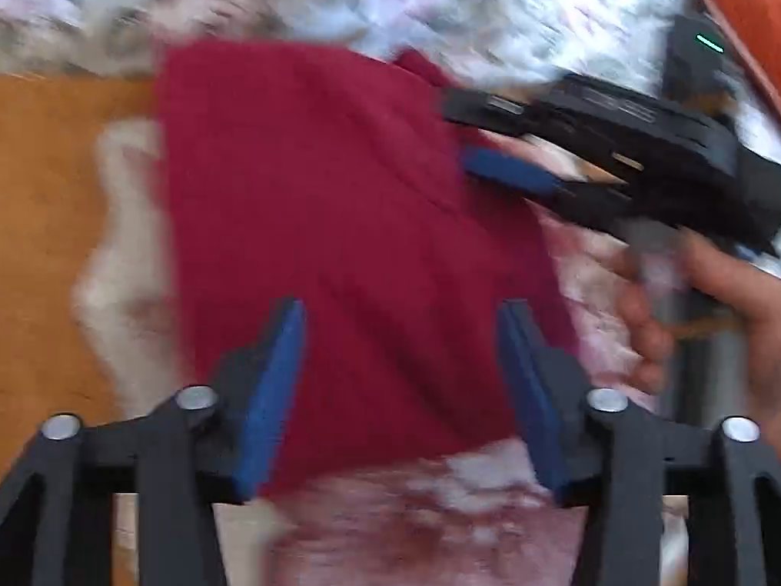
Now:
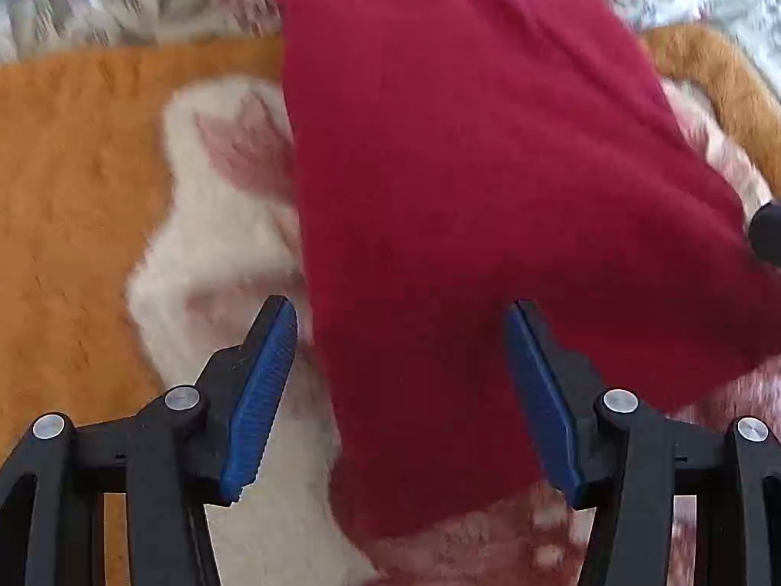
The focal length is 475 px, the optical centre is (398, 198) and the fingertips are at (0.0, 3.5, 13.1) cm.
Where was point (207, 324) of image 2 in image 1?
[145, 332]
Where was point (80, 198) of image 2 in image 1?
[28, 214]
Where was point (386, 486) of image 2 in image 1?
[293, 458]
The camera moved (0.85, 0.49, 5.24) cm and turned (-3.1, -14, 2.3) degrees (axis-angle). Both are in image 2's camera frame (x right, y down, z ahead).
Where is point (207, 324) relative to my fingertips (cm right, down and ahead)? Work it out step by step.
Same point in image 1: (145, 332)
Lens distortion: too large to triangulate
Depth: about 17.5 cm
Right of the camera: about -7.7 cm
Down from the camera: about 5.1 cm
Offset = (right, down, depth) - fingertips = (-7.7, 5.1, 17.5) - (0.0, 3.5, 13.1) = (-7.7, 1.6, 4.4) cm
Between the fingers? no
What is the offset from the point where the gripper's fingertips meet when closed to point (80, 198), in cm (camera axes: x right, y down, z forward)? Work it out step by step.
Same point in image 1: (28, 214)
Lens distortion: too large to triangulate
Depth: about 19.7 cm
Right of the camera: about -15.7 cm
Down from the camera: about 0.0 cm
Offset = (right, down, depth) - fingertips = (-15.7, 0.0, 19.7) - (0.0, 3.5, 13.1) = (-15.7, -3.5, 6.6) cm
Between the fingers? no
